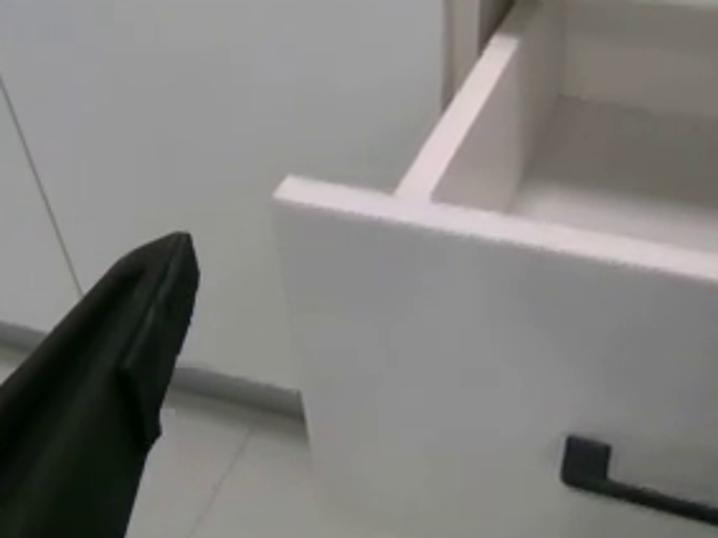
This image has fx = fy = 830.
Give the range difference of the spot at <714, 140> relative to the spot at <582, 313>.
It's 331 mm farther away.
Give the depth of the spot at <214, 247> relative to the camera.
723 mm, roughly.
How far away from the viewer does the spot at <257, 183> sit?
Its depth is about 665 mm.
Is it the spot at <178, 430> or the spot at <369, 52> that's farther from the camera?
The farther one is the spot at <178, 430>.
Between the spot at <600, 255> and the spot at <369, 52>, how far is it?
That's roughly 323 mm.
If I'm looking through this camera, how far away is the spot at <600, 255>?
About 283 mm from the camera.
